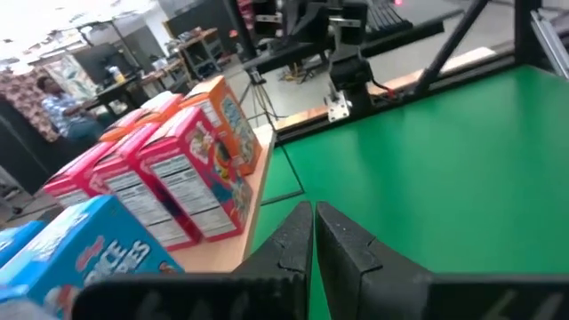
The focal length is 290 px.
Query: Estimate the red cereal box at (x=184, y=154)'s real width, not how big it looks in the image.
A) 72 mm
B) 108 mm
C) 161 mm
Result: A
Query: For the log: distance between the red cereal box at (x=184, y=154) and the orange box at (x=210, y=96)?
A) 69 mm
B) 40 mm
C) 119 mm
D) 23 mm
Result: C
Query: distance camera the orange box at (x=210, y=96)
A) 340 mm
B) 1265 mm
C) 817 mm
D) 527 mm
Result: A
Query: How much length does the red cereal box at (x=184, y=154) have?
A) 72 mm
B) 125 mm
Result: B
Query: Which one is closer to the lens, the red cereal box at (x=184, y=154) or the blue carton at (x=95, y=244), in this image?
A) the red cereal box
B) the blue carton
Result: B
